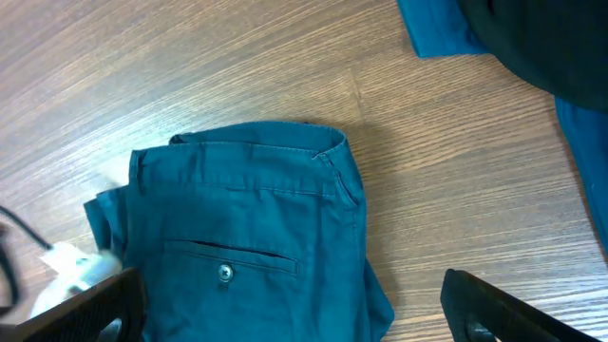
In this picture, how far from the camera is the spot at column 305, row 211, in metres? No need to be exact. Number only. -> 0.24
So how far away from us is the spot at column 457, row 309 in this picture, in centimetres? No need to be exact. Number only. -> 9
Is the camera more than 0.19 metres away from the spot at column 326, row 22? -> yes
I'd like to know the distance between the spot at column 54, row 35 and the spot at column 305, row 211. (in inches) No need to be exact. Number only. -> 15
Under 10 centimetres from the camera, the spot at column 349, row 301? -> no
